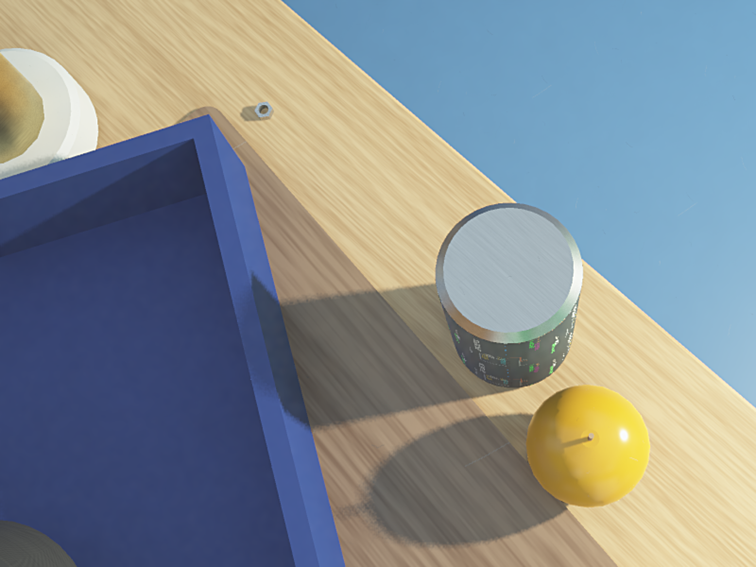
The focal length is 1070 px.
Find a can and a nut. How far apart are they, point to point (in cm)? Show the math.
Can: at (510, 292), depth: about 47.3 cm
Nut: at (267, 113), depth: about 64.3 cm
Difference across the image: about 16.4 cm
Depth difference = 64.3 - 47.3 = 17.0 cm
Total distance = sqrt(difference across the image^2 + depth difference^2) = sqrt(16.4^2 + 17.0^2) = 23.6 cm
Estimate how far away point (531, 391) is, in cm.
58.2
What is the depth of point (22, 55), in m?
0.64
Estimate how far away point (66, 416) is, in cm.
60.9
